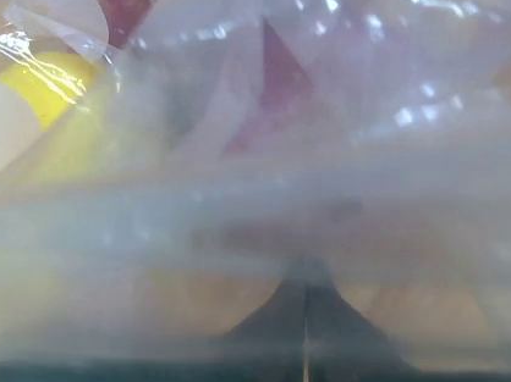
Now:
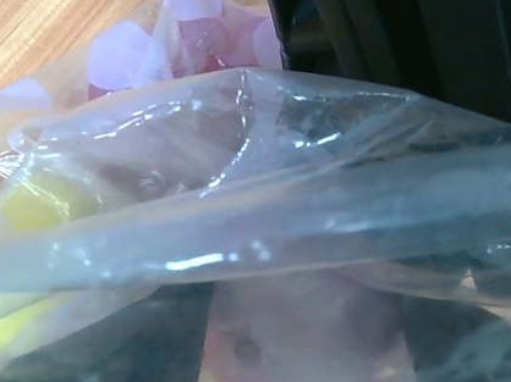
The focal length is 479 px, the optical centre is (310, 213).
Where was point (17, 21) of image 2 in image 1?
out of view
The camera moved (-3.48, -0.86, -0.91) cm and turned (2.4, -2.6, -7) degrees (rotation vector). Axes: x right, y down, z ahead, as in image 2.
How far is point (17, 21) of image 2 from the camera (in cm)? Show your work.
Same point in image 1: out of view, so can't triangulate
Depth: about 19.3 cm
